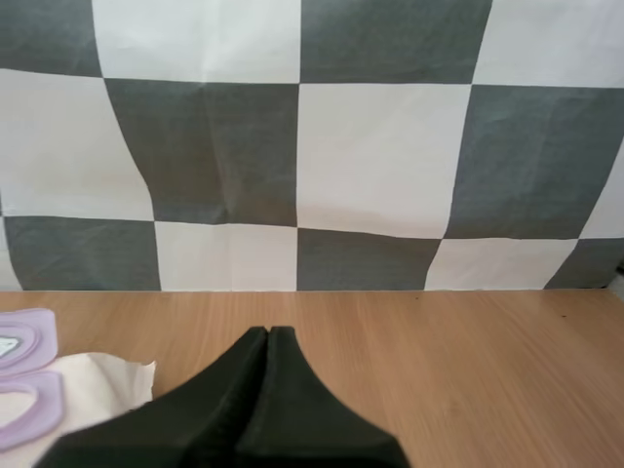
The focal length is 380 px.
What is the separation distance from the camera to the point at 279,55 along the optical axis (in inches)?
11.74

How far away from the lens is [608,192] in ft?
1.28

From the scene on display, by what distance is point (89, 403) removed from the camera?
0.717ft

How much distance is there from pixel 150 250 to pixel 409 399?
30.4cm

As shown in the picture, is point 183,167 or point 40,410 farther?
point 183,167

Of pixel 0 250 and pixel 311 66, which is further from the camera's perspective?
pixel 0 250

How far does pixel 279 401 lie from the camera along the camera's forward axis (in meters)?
0.07

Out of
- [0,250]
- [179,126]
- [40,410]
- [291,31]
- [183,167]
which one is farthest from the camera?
[0,250]

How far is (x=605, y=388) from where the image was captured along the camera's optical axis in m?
0.34

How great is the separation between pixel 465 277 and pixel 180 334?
0.32m

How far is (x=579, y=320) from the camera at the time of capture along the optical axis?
1.381ft

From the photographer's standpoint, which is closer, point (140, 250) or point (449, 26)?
point (449, 26)

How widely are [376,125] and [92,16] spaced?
0.784 ft

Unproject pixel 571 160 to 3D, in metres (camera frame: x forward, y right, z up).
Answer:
(0.370, 0.255, 0.077)

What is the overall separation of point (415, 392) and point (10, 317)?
324 mm

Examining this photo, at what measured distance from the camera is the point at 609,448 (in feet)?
0.94

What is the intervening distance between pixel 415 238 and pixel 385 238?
3.3 centimetres

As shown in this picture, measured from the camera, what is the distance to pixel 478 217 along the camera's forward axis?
15.54 inches

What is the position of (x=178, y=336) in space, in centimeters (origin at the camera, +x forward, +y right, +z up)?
(36.8, -13.2, -9.7)

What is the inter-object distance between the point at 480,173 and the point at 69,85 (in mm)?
374

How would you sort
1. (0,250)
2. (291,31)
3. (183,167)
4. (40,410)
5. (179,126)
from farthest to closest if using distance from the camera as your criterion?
(0,250) > (183,167) > (179,126) > (291,31) > (40,410)

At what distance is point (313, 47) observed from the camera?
0.980 feet

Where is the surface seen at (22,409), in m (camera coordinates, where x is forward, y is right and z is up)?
(0.206, -0.160, -0.095)
